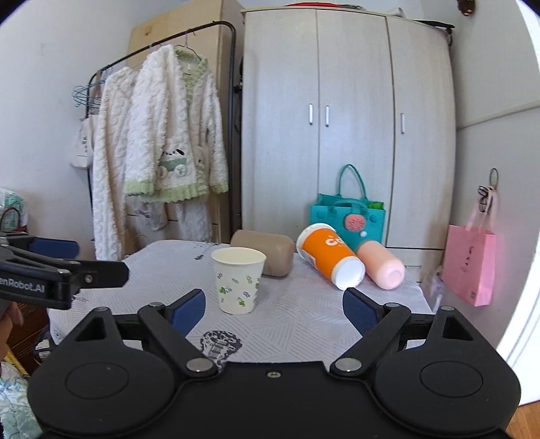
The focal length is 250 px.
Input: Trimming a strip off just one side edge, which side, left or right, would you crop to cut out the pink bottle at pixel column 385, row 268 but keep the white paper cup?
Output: Right
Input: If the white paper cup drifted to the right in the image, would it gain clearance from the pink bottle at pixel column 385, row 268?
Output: No
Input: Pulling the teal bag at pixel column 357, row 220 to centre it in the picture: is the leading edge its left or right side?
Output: Left
